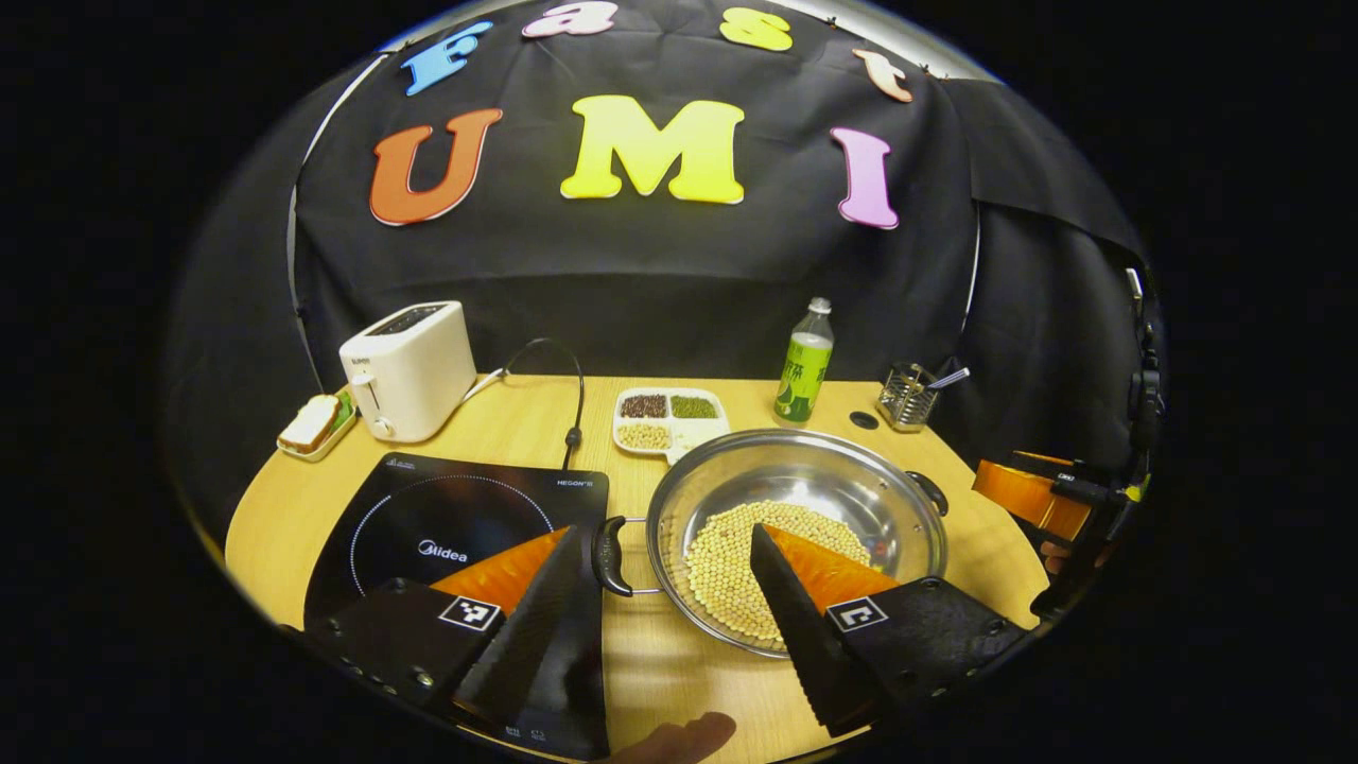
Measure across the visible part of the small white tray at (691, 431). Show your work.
Physical size ~ 15.2 cm
Edge pixels: (613, 426), (729, 426)
Apparent size = 729 - 613 = 116 px
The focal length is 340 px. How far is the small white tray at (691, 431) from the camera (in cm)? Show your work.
Depth = focal length * physical size / apparent size = 340 * 15.2 / 116 = 44.6 cm
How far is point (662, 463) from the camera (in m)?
0.382
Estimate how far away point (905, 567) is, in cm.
19.8
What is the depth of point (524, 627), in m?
0.065
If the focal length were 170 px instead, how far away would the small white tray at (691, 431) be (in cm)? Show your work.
Depth = focal length * physical size / apparent size = 170 * 15.2 / 116 = 22.3 cm
